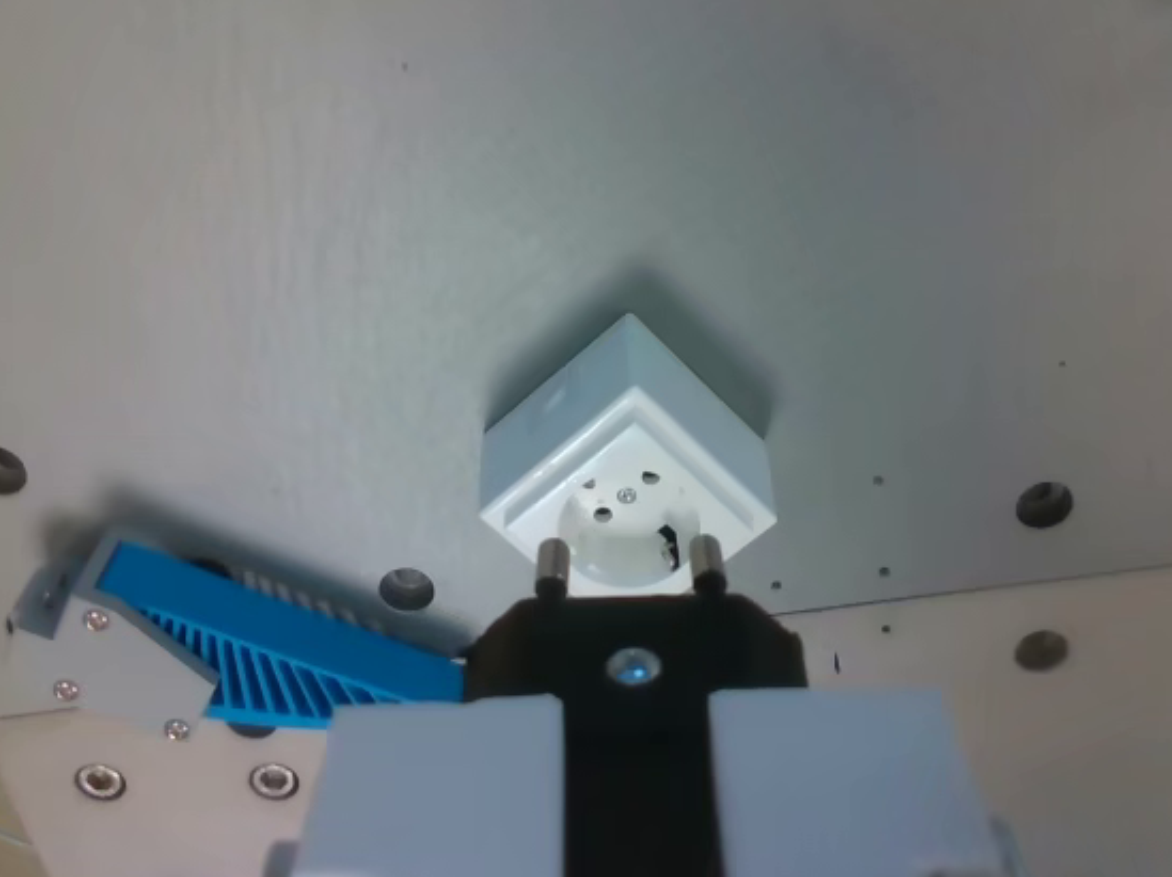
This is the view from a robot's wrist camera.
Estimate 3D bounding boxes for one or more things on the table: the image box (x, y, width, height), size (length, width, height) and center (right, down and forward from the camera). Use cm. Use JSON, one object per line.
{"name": "white power socket", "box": [480, 314, 295, 281], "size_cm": [6.0, 5.9, 5.0], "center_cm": [1.1, 0.7, 37.9]}

